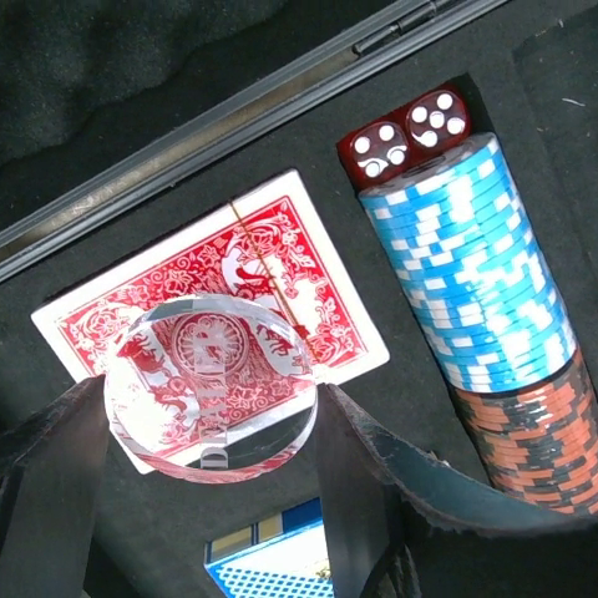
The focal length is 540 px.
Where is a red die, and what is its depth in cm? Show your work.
Location: (374, 148)
Edge pixels: (345, 168), (405, 138)
Apparent size = sqrt((405 - 345)^2 + (168 - 138)^2) = 67 px
Actual size ≈ 1.9 cm
Distance = focal length * actual size / apparent size = 540 * 1.9 / 67 = 15.3 cm
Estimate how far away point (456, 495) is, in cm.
7.1
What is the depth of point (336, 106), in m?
0.146
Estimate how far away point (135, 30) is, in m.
0.134
